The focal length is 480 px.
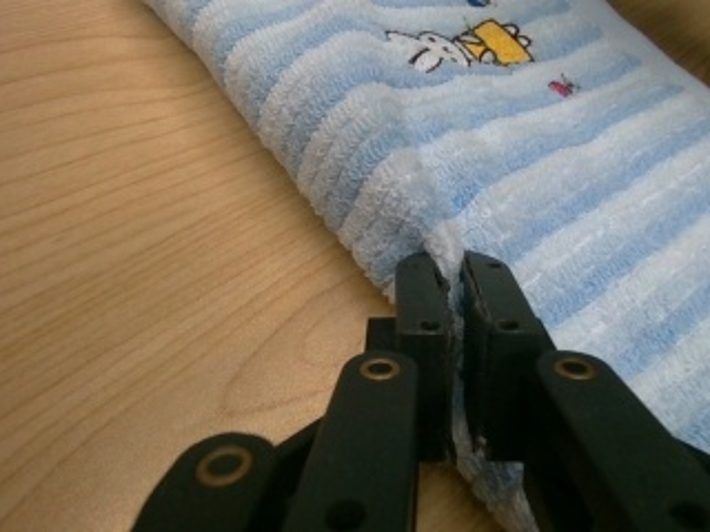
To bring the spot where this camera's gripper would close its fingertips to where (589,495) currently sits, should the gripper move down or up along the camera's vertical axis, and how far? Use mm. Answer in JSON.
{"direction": "down", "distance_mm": 18}

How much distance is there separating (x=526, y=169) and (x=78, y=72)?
13.6 cm

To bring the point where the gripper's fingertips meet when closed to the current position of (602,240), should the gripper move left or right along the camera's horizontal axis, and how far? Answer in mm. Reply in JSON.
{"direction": "right", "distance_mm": 41}

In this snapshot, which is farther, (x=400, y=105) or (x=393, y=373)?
(x=400, y=105)

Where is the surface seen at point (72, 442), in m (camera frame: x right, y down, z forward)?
(-0.055, 0.035, 0.099)

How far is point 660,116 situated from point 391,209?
0.392 ft

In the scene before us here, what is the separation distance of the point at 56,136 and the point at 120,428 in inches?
3.37

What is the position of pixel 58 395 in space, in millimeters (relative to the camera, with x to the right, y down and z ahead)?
(-60, 27, 103)

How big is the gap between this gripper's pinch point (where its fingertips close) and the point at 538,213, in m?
0.033

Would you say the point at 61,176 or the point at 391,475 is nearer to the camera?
the point at 391,475

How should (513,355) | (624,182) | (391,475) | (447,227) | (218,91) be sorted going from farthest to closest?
1. (218,91)
2. (624,182)
3. (447,227)
4. (513,355)
5. (391,475)

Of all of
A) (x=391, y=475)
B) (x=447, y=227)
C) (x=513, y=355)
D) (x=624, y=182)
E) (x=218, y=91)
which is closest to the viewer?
(x=391, y=475)

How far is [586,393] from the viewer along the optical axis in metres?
0.062

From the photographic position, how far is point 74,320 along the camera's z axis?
11.2cm

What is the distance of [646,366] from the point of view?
9.4cm

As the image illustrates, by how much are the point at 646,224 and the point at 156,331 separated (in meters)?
0.124

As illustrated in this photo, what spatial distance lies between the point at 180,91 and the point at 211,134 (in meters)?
0.021

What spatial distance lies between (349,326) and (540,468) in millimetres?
56

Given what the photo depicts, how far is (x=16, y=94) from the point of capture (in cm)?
14.6

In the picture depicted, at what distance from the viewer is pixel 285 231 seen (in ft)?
0.421

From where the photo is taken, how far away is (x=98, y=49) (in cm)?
15.8

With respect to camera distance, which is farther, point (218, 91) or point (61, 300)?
point (218, 91)

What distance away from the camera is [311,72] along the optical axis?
111 millimetres

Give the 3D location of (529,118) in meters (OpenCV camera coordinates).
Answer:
(0.052, -0.044, 0.140)

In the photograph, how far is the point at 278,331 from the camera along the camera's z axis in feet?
0.373

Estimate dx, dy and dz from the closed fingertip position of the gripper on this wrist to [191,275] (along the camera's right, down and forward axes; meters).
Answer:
(-0.059, -0.005, 0.008)

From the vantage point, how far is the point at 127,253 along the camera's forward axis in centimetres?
12.2
